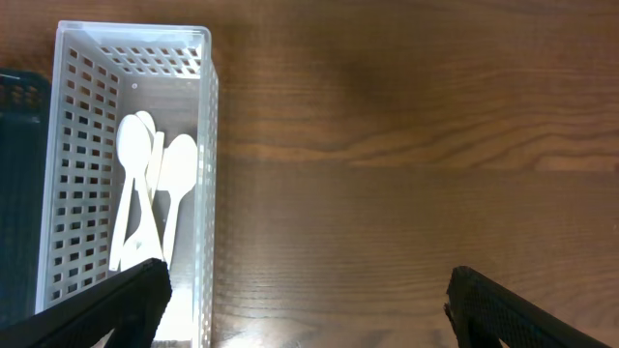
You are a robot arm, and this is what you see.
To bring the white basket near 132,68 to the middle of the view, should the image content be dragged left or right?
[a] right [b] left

[a] right

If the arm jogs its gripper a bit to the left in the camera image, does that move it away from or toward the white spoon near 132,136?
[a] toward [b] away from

[a] toward

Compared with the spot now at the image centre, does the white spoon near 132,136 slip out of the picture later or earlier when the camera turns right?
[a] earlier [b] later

[a] earlier

